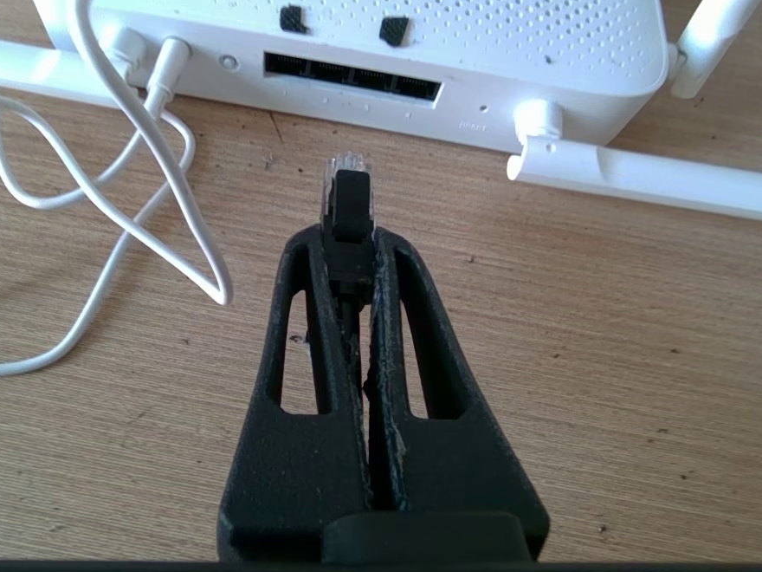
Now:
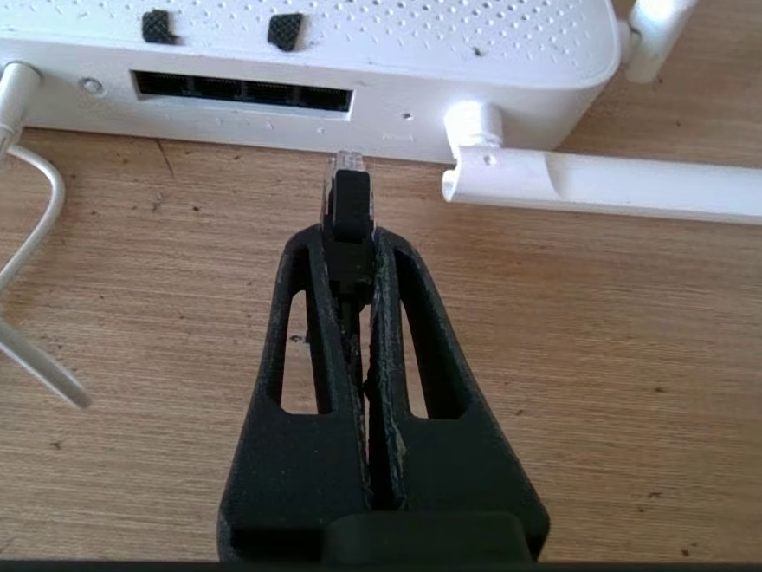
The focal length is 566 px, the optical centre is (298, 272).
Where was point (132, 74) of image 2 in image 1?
[264, 55]
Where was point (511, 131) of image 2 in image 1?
[569, 127]
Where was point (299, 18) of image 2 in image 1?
[405, 21]
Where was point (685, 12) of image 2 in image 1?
[726, 41]
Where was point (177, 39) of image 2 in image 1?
[308, 30]
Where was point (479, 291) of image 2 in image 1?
[529, 258]
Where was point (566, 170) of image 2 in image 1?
[614, 163]
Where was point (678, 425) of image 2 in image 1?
[687, 379]
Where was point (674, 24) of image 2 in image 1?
[716, 50]
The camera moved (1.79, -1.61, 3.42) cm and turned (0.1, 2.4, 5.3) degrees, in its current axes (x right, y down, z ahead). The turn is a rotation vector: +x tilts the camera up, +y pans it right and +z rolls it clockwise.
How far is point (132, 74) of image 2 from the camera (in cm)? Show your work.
Same point in image 1: (264, 55)
Lens distortion: small
Without the rotation = (264, 55) rotated by (-0.1, -2.4, -5.3) degrees = (220, 60)
Disparity in x = 220 - 132 = 88 px
Pixels from centre = 220 - 298 = -78 px
Depth = (focal length · move right - pixels from centre · move ahead) / disparity = (566 · 1.79 - (-78) · 3.42) / 88 = (1013.14 - (-266.76)) / 88 = 1279.9 / 88 = 14.5 cm
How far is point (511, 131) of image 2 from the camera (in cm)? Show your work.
Same point in image 1: (569, 127)
Lens distortion: small
Without the rotation = (569, 127) rotated by (-0.1, -2.4, -5.3) degrees = (526, 108)
Disparity in y = 108 - 131 = -23 px
Pixels from centre = 108 - 272 = -164 px
Depth = (focal length · move down - pixels from centre · move ahead) / disparity = (566 · (-1.61) - (-164) · 3.42) / (-23) = (-911.26 - (-560.88)) / (-23) = -350.38 / (-23) = 15.2 cm
